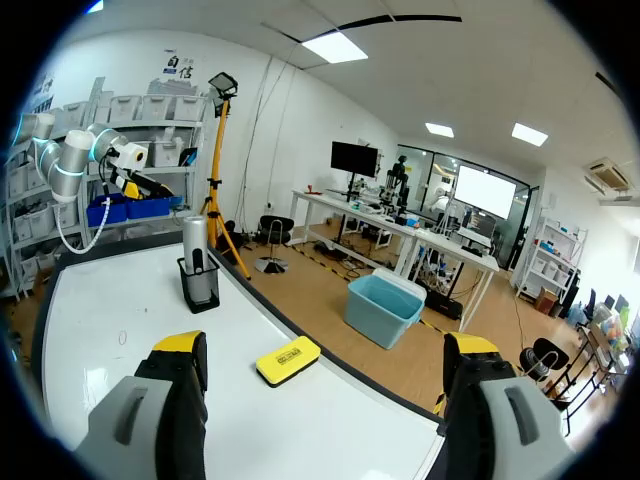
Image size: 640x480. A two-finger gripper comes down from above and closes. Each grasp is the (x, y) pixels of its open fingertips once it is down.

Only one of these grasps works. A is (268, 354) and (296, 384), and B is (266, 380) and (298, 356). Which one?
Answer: A

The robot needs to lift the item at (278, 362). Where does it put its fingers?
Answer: [[266, 353], [296, 387]]

